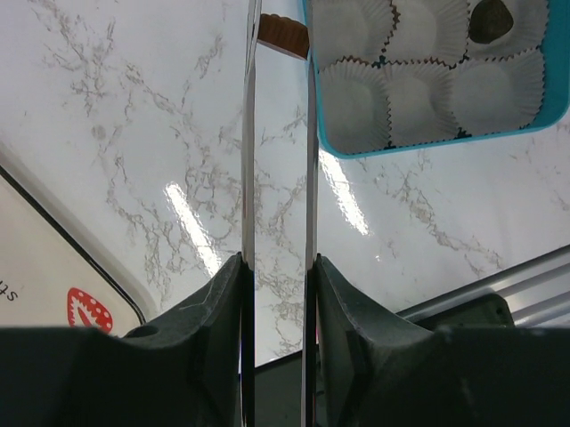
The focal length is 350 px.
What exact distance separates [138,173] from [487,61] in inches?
12.26

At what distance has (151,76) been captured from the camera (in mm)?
304

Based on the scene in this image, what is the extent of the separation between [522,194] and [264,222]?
0.801 feet

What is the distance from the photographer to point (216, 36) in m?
0.296

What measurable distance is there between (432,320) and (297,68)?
275 mm

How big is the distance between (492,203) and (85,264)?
39.8 cm

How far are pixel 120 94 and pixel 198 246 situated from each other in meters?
0.155

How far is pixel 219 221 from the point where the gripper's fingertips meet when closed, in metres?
0.194

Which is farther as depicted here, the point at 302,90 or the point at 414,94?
the point at 302,90

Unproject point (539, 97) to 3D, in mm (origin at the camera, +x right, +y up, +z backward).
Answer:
(207, 95, -278)

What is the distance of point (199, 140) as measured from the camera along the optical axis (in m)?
0.316

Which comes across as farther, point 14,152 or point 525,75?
point 14,152

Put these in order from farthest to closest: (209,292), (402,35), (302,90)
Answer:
(302,90) → (402,35) → (209,292)

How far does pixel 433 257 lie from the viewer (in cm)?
34.0

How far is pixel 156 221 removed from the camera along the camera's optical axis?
0.334 meters

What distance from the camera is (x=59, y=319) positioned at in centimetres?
35.7

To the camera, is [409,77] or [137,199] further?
[137,199]

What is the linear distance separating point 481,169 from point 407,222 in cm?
8.2

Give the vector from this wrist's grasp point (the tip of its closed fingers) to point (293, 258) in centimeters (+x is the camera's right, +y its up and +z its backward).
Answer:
(1.2, -2.2, -19.3)

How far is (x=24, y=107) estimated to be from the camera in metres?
0.311

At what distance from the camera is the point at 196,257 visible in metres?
0.342

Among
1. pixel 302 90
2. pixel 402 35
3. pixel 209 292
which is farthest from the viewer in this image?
pixel 302 90

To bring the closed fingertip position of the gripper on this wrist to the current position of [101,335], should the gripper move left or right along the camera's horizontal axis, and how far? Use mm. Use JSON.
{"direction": "left", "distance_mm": 16}

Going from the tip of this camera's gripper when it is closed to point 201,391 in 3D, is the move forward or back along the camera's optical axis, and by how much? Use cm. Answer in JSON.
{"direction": "back", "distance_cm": 9.0}

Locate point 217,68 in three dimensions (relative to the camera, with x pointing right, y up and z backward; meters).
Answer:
(-0.057, 0.128, -0.302)

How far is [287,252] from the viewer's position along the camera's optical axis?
34.0 cm

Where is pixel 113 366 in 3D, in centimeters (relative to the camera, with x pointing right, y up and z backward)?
(-1.8, -1.6, -3.6)
